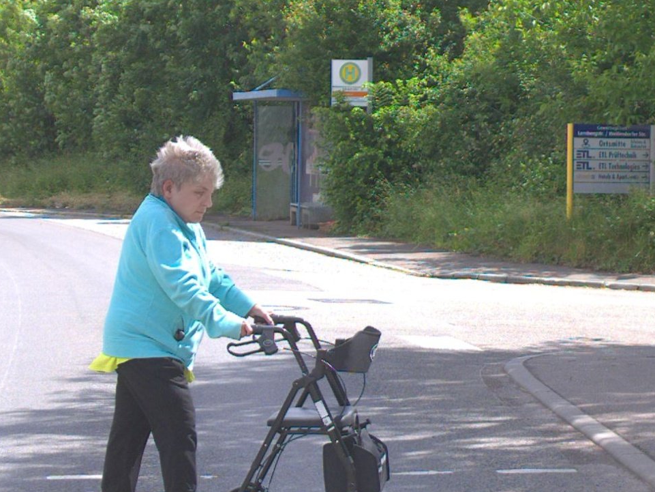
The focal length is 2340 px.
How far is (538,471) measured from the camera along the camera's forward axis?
36.6 feet

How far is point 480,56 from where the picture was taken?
152 feet

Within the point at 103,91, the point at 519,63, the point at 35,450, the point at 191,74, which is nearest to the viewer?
the point at 35,450

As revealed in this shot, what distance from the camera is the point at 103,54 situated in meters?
76.8

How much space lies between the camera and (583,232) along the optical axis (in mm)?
35477

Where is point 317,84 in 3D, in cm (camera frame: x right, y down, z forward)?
(-19, -320, 4659)

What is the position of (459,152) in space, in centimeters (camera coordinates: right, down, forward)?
(246, -172, 4352)

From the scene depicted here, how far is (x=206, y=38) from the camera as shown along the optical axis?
62143 mm

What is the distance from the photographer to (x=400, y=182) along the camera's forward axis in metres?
45.0

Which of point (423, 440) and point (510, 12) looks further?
point (510, 12)

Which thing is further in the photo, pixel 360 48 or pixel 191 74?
pixel 191 74

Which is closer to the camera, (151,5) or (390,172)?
(390,172)

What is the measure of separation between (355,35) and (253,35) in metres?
15.2

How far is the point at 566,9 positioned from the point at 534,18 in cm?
493

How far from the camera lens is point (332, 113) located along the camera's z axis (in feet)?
154

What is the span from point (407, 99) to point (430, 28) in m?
1.59

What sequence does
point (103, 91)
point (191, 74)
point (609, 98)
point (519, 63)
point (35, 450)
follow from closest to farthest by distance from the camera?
1. point (35, 450)
2. point (609, 98)
3. point (519, 63)
4. point (191, 74)
5. point (103, 91)

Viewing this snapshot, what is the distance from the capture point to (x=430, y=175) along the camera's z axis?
45.2m

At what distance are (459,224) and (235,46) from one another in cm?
2163

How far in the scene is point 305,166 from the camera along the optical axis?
2065 inches

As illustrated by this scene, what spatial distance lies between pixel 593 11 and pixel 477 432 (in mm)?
30060

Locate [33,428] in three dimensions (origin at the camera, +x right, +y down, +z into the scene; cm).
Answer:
(-163, 101, 1297)

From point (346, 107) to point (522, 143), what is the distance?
5.15 metres
